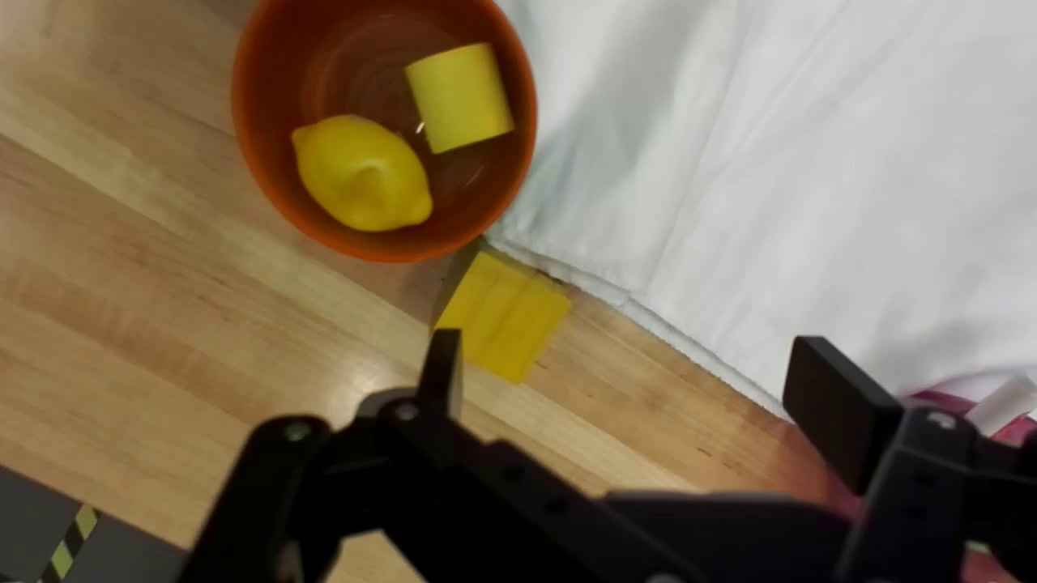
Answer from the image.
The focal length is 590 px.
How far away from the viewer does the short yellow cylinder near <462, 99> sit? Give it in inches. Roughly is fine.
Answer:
9 in.
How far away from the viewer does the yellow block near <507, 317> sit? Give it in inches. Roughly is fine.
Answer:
11 in.
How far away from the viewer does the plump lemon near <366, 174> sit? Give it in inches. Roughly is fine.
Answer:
9 in.
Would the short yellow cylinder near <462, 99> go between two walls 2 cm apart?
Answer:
No.
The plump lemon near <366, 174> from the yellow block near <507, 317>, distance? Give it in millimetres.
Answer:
90 mm.
